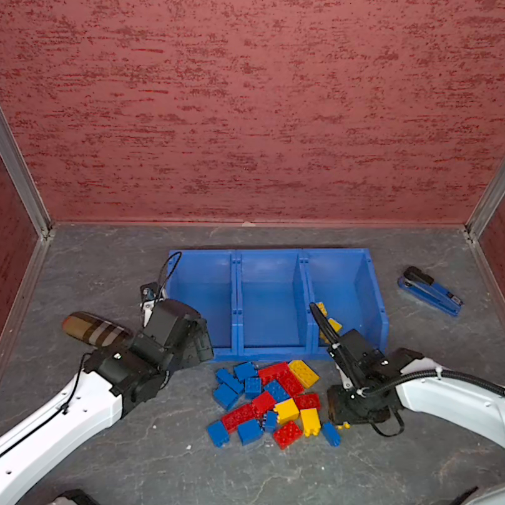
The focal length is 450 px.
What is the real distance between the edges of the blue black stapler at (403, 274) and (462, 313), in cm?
15.9
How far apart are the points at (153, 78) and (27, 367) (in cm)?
67.2
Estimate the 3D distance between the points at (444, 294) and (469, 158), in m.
0.342
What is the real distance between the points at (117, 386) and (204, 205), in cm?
76.0
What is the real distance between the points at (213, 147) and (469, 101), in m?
0.574
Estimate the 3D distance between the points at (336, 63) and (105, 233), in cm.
72.5
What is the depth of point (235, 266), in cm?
100.9
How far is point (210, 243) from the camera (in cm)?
120.7
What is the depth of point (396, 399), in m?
0.642
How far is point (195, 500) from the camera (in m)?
0.808
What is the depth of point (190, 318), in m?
0.625
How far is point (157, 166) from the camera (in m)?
1.128
